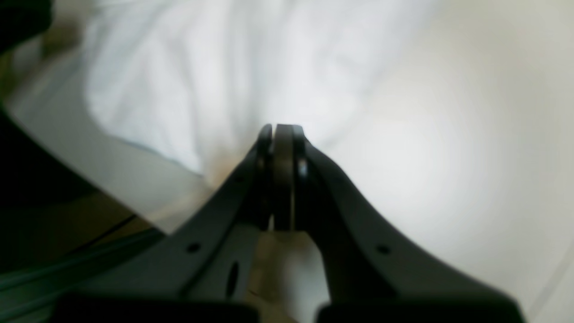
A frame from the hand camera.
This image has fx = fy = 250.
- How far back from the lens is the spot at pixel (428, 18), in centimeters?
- About 15.2 centimeters.
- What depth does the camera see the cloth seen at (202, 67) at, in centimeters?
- About 18.7 centimeters.
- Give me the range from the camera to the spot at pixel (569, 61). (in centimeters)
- About 13.8 centimeters.
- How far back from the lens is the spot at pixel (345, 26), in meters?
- About 0.164 meters.
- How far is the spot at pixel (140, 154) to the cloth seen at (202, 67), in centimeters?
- About 8.7 centimeters.
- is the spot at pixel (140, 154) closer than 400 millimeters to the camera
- Yes.
